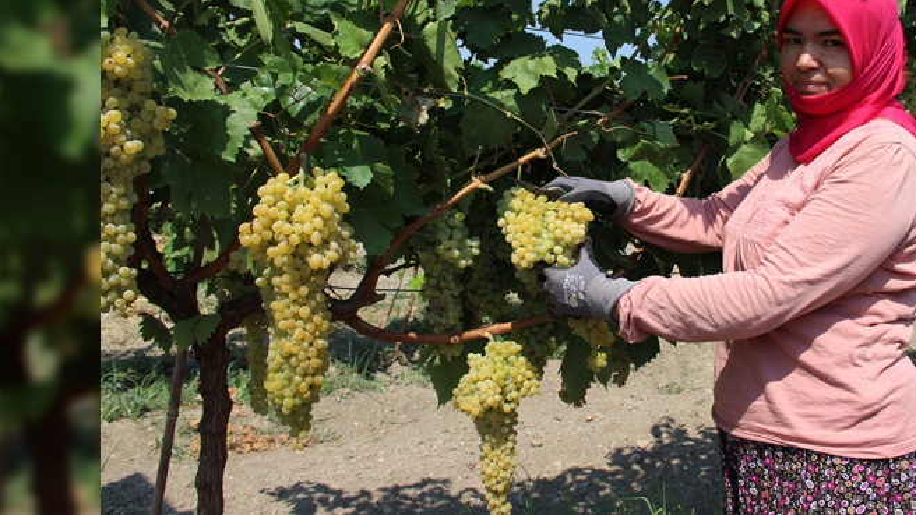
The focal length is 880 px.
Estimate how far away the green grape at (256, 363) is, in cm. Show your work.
Endpoints: (255, 313), (259, 414)
True size ≈ 28.6 cm
Size in the image = √((259 − 255)² + (414 − 313)²) = 101 px
Depth = focal length × true size ÷ size in the image = 880 × 28.6 ÷ 101 = 249.2 cm
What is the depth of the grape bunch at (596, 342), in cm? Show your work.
Endpoints: (573, 318), (599, 373)
True size ≈ 16.6 cm
Size in the image = √((599 − 573)² + (373 − 318)²) = 61 px
Depth = focal length × true size ÷ size in the image = 880 × 16.6 ÷ 61 = 239.5 cm
